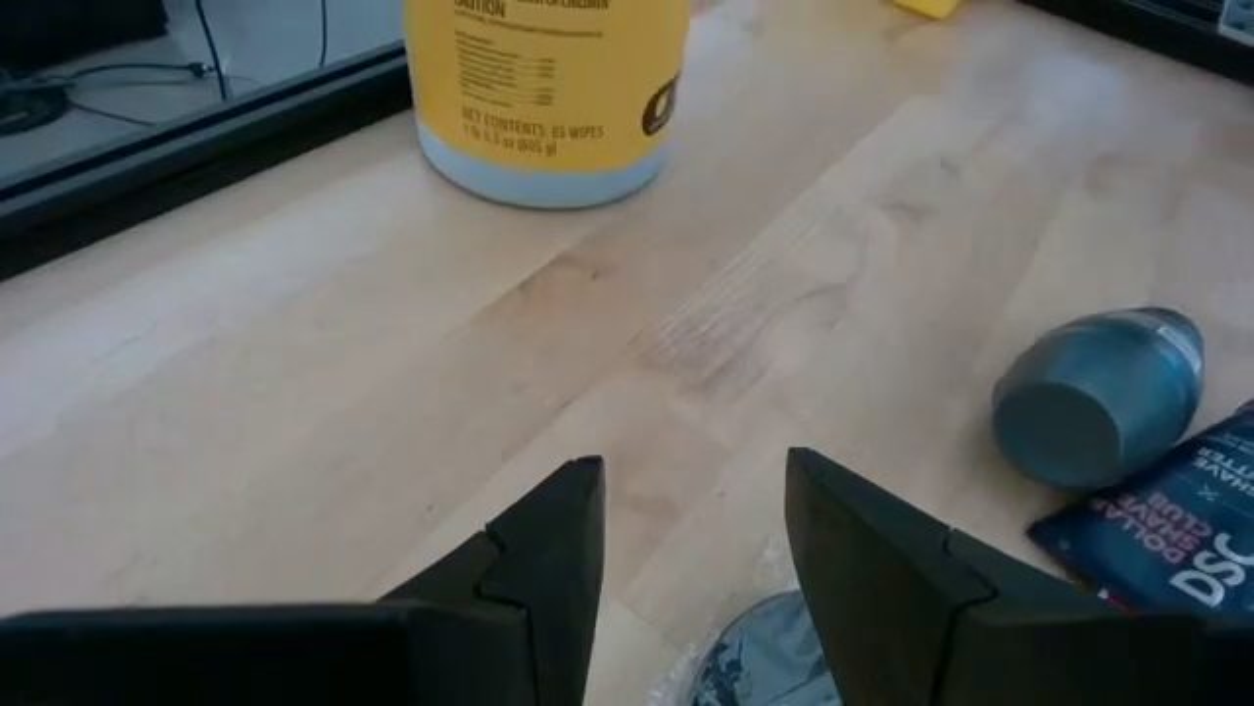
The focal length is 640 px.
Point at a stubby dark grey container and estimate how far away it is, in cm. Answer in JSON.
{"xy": [1094, 395], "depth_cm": 16.6}
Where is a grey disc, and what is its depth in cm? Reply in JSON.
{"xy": [765, 665], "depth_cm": 14.9}
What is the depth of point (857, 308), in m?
0.239
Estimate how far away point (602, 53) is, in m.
0.204
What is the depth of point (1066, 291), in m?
0.260
